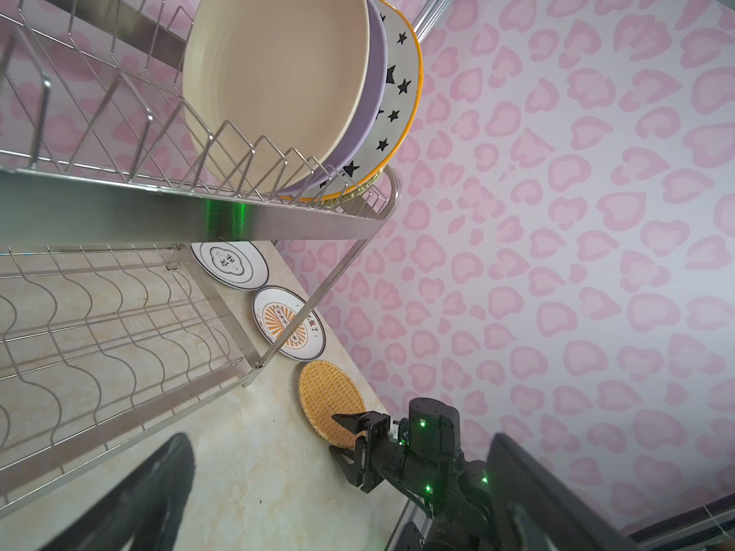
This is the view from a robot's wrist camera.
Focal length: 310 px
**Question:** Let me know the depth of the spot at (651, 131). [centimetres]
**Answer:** Roughly 62.5 centimetres

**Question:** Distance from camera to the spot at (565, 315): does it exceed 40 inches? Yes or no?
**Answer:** No

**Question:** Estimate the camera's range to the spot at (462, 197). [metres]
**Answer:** Roughly 0.758 metres

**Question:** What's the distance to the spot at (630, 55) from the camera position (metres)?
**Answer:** Roughly 0.633 metres

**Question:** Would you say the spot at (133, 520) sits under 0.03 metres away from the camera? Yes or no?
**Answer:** No

